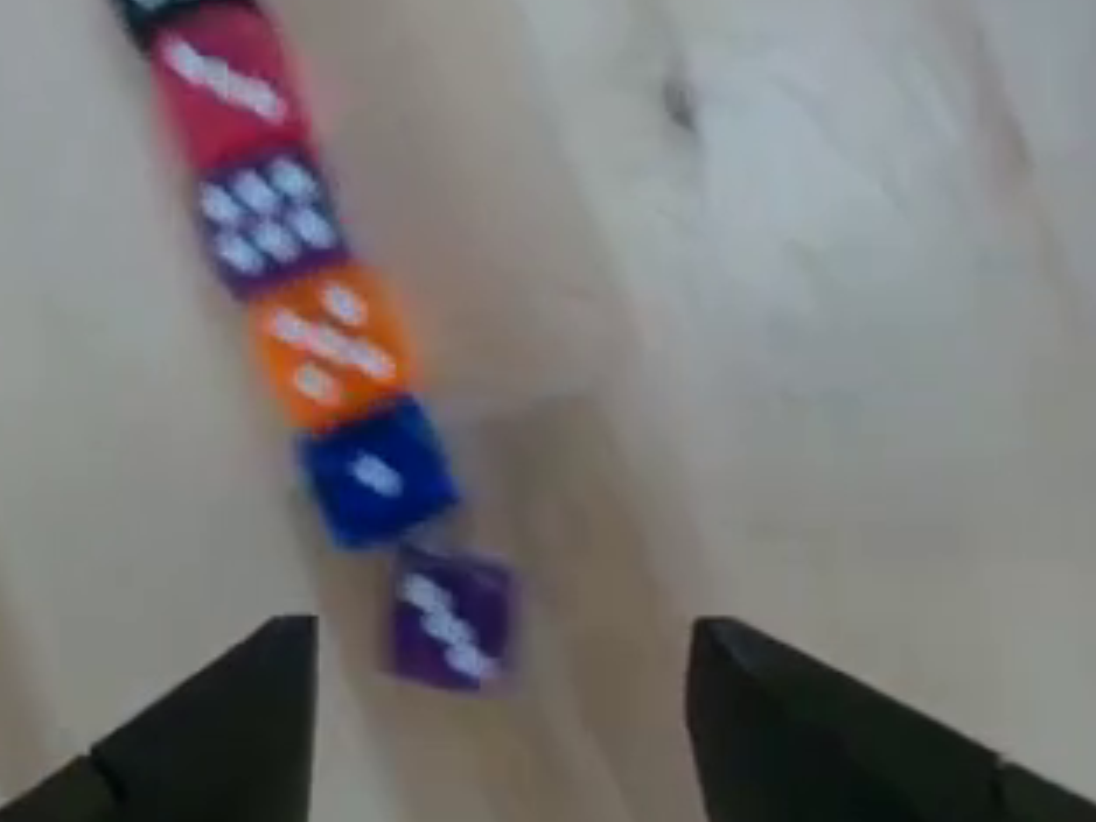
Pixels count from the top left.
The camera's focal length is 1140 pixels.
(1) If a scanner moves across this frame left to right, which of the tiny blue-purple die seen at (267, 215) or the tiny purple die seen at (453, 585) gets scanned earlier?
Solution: The tiny blue-purple die.
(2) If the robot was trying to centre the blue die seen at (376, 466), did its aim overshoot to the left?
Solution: No.
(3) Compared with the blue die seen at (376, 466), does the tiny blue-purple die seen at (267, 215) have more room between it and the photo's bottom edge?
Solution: Yes.
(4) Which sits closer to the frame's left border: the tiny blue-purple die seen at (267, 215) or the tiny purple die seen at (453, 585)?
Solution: The tiny blue-purple die.
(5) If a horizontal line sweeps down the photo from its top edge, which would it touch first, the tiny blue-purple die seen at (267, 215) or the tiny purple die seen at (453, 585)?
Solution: The tiny blue-purple die.
